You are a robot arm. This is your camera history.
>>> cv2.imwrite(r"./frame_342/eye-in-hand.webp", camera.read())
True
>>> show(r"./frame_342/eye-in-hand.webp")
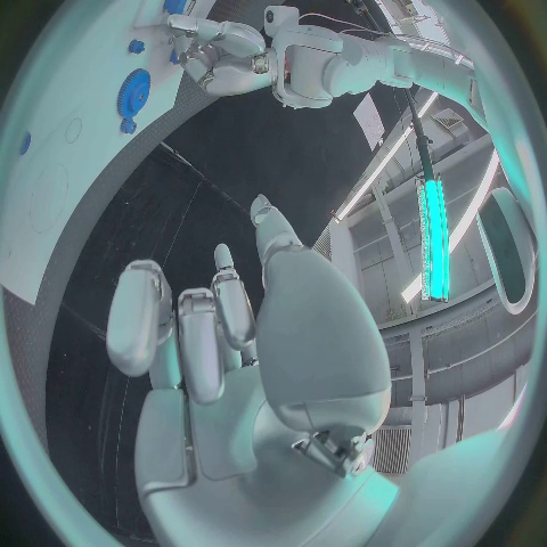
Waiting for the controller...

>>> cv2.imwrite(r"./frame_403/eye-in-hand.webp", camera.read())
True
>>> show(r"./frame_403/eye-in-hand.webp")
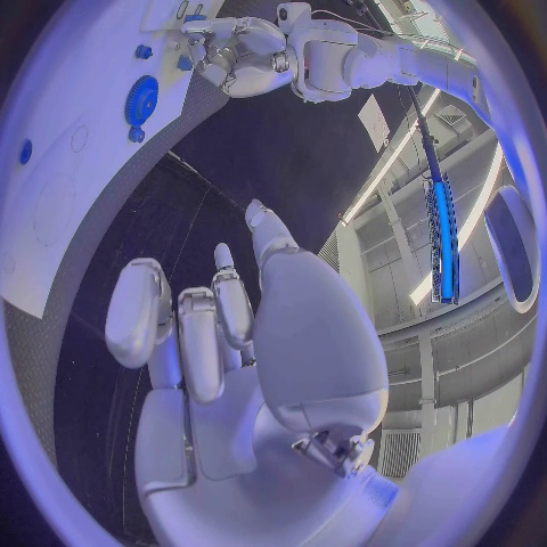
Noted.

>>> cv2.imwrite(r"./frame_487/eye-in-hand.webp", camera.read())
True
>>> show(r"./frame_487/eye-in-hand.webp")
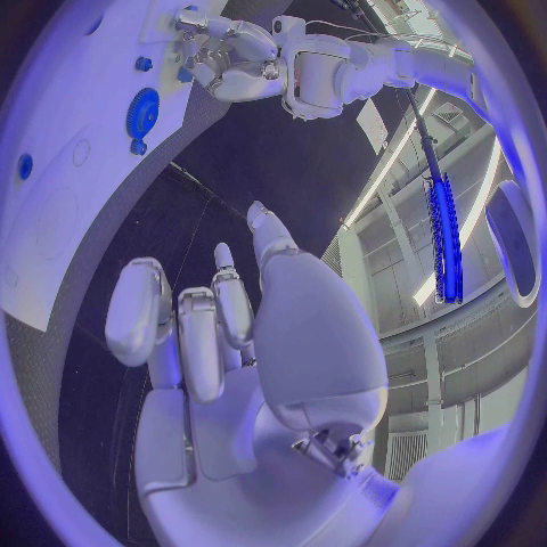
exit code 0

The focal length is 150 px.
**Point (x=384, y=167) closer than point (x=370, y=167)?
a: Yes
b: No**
b

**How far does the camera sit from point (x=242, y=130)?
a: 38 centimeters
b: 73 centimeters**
b

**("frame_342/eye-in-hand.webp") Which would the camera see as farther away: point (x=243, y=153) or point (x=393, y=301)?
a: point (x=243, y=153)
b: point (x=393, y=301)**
b

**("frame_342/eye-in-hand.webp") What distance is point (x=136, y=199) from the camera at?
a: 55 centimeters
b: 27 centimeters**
a

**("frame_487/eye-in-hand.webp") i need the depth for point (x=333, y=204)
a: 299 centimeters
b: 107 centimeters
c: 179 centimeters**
b

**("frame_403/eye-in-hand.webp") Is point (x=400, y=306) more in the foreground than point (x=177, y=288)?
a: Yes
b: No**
b

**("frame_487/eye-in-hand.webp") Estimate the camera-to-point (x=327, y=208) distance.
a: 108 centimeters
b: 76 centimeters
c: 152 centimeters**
a

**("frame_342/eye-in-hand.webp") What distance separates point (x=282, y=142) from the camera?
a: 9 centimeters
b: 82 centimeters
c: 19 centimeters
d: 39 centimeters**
b

